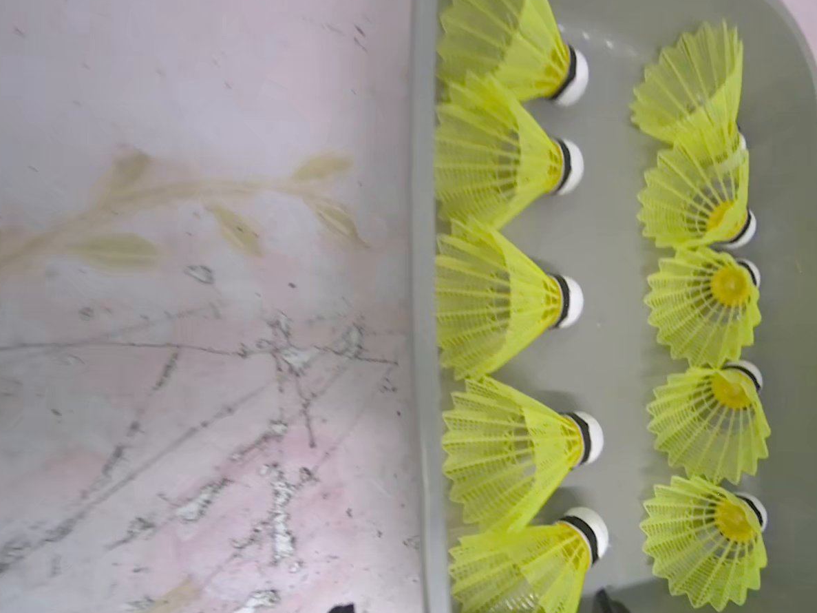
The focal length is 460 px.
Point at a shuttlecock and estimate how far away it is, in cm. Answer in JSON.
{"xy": [708, 419], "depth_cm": 27.0}
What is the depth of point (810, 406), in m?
0.28
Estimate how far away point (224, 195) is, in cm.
19.8
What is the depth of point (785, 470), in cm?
28.6
